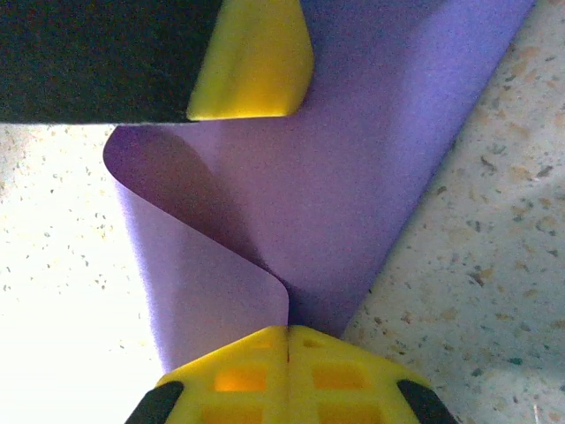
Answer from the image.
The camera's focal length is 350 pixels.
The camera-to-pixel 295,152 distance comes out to 9.4 cm.
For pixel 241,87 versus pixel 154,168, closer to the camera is pixel 241,87.
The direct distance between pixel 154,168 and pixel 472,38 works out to 9.9 cm.
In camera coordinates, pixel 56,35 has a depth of 4.7 cm.
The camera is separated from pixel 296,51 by 7.3 cm.
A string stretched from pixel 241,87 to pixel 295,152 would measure 3.4 cm.
